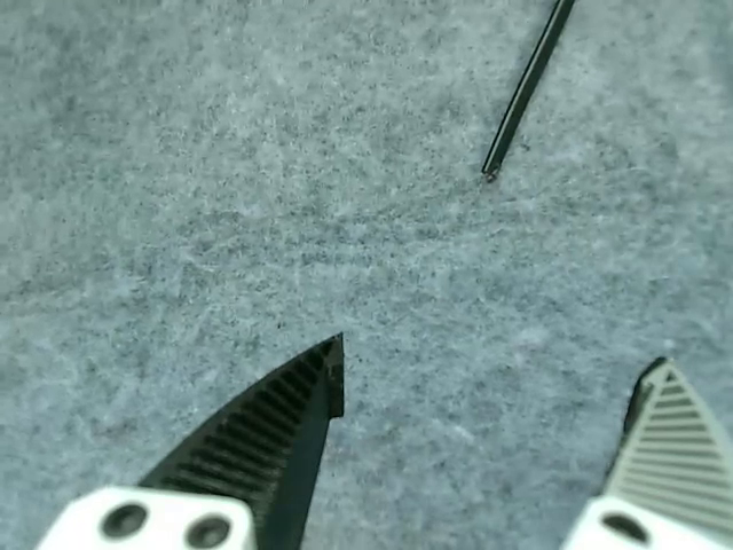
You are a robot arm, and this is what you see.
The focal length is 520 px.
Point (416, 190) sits 14.1 centimeters from the camera.
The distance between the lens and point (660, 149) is 13.1 centimeters.
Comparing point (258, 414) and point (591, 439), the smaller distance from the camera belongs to point (258, 414).
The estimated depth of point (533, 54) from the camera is 13.7 centimeters.
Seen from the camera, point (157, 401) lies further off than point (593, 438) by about 2.1 centimeters.
